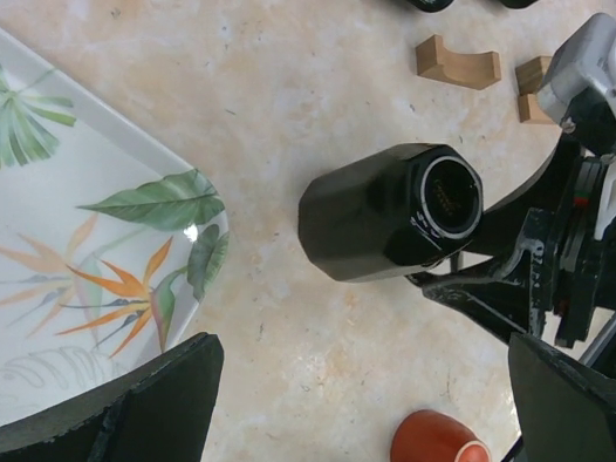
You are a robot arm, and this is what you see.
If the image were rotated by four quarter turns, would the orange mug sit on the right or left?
right

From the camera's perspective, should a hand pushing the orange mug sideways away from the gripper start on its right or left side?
left

